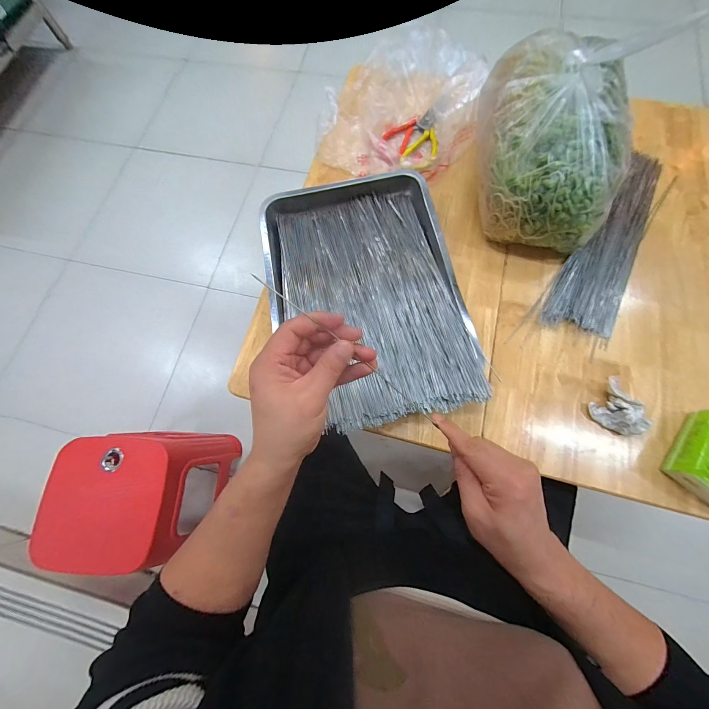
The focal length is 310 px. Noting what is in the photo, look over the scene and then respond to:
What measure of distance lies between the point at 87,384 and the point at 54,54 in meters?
1.61

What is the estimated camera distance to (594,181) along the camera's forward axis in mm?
422

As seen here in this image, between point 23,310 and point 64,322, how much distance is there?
158 millimetres

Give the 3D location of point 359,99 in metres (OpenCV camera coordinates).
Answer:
(0.011, -0.522, 0.638)

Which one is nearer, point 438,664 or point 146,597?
point 438,664

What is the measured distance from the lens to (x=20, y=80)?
4.391 feet

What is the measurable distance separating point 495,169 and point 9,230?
1.76m

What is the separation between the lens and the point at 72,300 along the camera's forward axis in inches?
44.19

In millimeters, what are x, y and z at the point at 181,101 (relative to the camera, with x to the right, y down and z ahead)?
(-792, -1161, 1428)

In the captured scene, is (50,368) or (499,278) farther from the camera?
(50,368)

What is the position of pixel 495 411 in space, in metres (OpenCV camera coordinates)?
(0.202, 0.082, 0.447)

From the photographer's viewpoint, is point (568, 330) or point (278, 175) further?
point (278, 175)

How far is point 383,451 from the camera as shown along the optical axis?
36.73 inches

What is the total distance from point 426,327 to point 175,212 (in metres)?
1.20

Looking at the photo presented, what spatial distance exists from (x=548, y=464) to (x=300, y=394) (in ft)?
1.22

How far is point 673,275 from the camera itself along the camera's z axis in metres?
0.49

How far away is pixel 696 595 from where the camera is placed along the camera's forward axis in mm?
841

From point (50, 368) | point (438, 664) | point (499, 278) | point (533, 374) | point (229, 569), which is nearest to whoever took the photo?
point (438, 664)

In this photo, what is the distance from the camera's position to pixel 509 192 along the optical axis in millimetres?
449

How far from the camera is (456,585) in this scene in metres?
0.45

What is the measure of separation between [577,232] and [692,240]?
0.25 m

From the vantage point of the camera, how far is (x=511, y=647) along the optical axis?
0.789 ft

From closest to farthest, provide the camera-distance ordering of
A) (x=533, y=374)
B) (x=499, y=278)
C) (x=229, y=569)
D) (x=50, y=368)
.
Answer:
(x=229, y=569) < (x=533, y=374) < (x=499, y=278) < (x=50, y=368)
